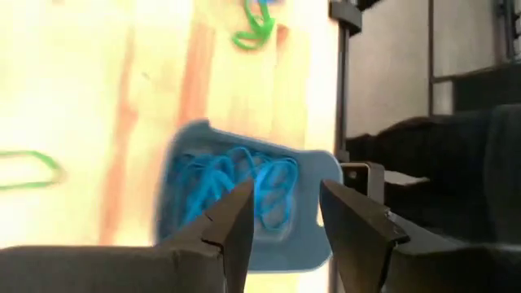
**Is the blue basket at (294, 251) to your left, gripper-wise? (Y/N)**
N

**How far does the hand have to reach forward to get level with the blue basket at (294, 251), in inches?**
4.0 in

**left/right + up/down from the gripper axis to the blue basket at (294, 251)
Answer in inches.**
right by 0.7 in, then down by 4.6 in

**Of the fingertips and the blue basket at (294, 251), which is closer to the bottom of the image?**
the blue basket at (294, 251)

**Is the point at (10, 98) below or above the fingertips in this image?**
above

